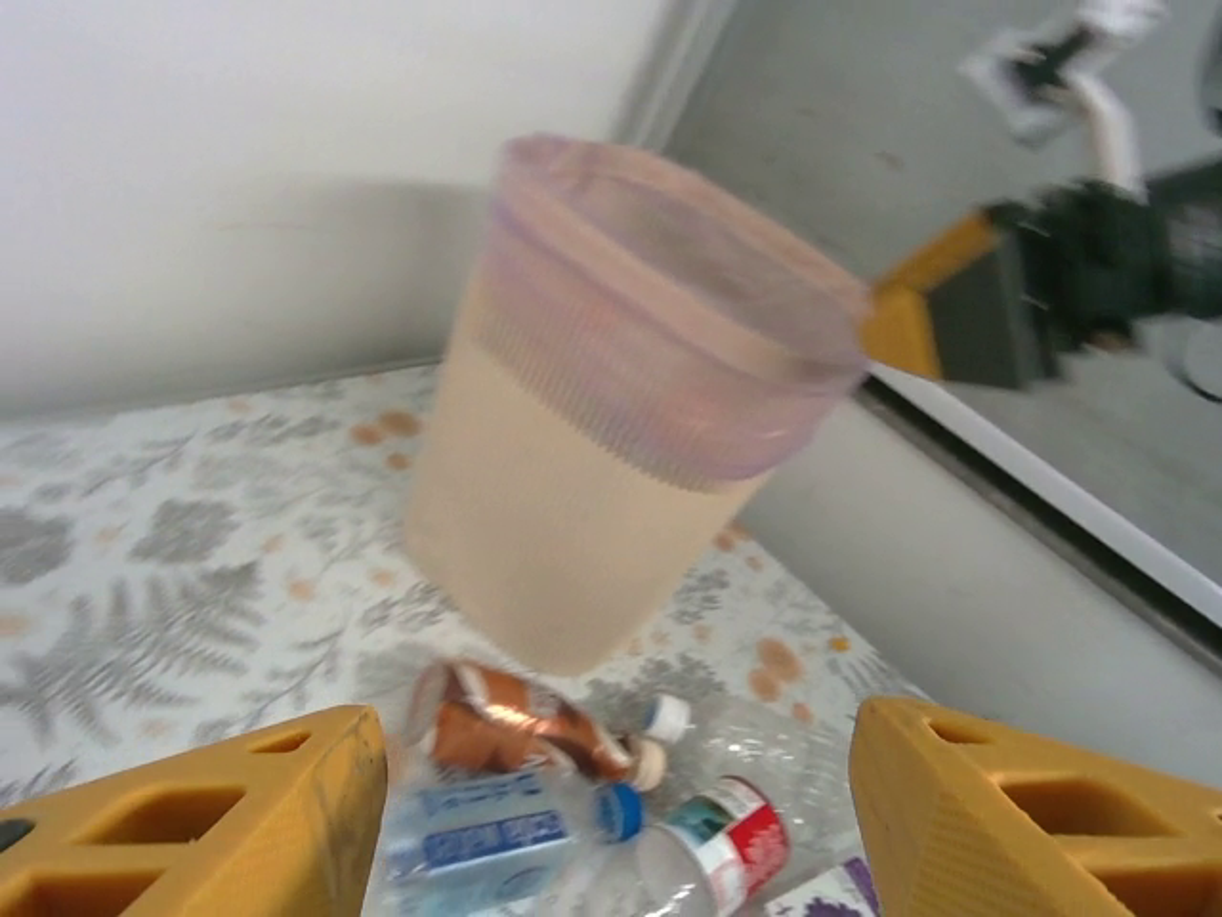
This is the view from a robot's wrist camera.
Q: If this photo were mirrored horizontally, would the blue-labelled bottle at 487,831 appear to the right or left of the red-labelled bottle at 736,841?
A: Right.
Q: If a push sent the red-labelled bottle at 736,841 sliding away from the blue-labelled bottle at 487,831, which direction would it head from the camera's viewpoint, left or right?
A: Right.
